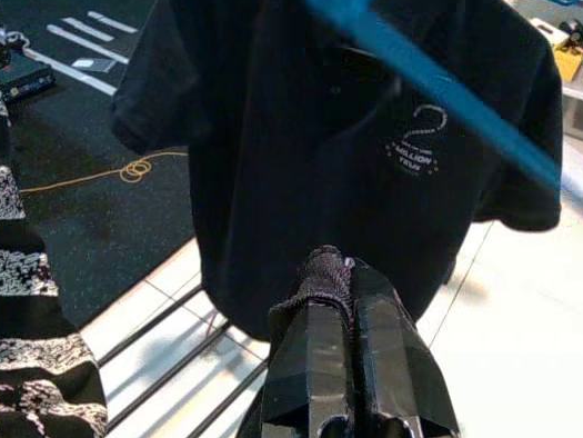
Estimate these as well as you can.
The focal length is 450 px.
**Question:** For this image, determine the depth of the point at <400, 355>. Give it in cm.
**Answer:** The camera is 7.0 cm from the point at <400, 355>.

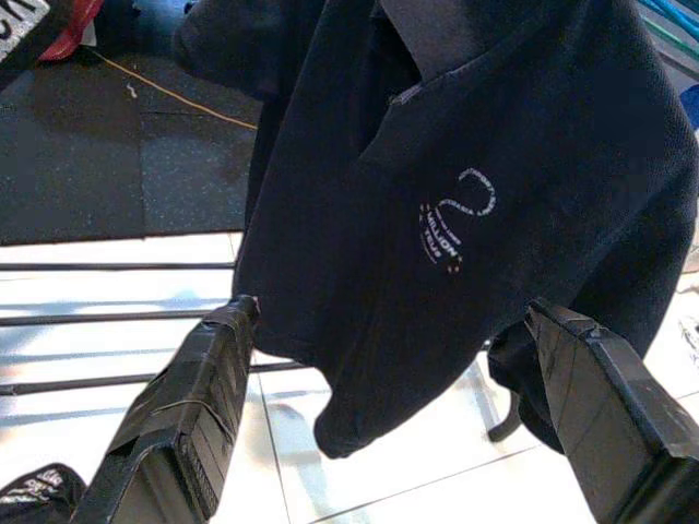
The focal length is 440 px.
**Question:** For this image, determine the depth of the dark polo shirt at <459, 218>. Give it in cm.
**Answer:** The camera is 35.1 cm from the dark polo shirt at <459, 218>.

